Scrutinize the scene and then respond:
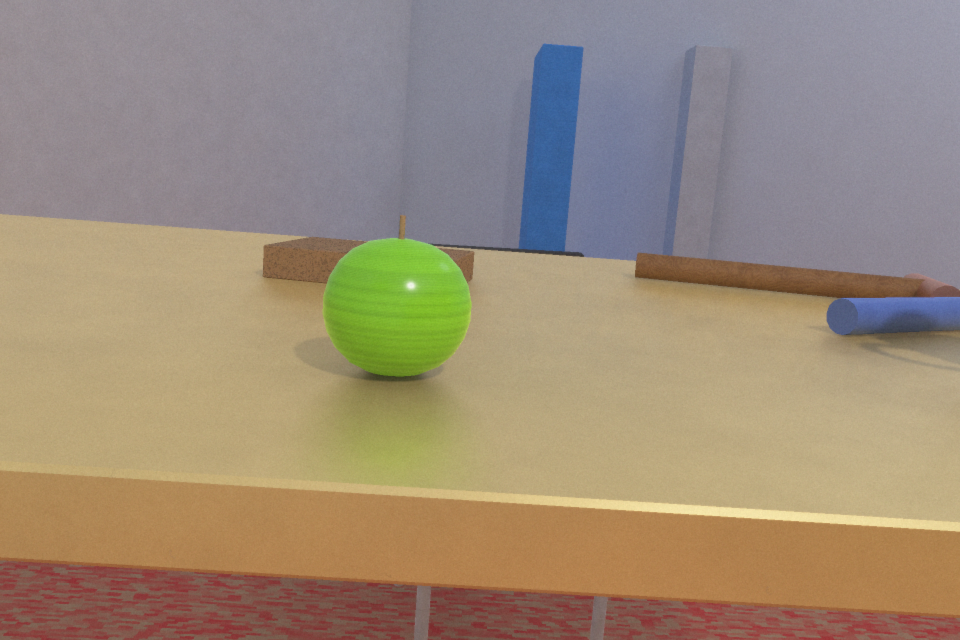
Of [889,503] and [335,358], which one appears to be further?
[335,358]

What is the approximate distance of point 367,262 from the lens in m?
0.340

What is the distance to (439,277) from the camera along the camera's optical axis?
34.2 centimetres

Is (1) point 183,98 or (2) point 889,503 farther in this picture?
(1) point 183,98

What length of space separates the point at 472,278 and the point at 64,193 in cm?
265.7

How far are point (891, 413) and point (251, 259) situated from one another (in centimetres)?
54.5

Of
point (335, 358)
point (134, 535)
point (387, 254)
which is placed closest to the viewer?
point (134, 535)

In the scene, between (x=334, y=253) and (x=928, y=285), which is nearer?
(x=334, y=253)

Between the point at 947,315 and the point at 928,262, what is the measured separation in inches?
111.93

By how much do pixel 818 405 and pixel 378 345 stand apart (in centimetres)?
19.6

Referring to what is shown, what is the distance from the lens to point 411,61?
4313 mm

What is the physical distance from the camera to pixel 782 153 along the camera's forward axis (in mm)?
3352

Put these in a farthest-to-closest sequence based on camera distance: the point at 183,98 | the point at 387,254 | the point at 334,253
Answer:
the point at 183,98
the point at 334,253
the point at 387,254

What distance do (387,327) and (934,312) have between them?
17.59 inches

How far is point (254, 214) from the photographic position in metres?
3.632

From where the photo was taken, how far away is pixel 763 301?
721 mm

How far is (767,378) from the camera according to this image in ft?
1.366

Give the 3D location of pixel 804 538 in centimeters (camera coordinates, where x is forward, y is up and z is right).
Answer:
(24.1, -6.3, 9.4)

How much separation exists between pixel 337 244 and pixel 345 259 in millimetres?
333

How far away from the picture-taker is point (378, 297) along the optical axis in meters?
0.333

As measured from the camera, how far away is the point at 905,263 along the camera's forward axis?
314.9 centimetres

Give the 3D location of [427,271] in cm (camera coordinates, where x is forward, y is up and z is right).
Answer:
(34.0, 2.0, -2.1)

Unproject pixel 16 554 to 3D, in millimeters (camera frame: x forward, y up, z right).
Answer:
(237, -67, -132)
